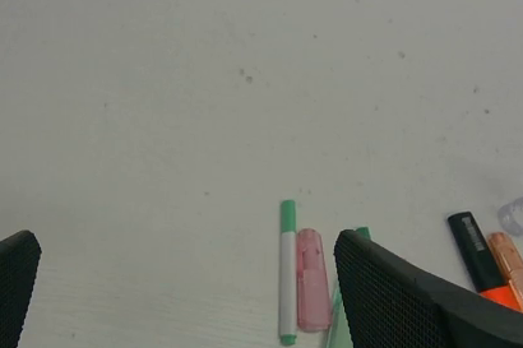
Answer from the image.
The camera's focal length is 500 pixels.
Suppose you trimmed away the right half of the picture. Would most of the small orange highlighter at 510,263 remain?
No

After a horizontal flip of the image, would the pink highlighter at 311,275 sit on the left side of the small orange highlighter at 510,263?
No

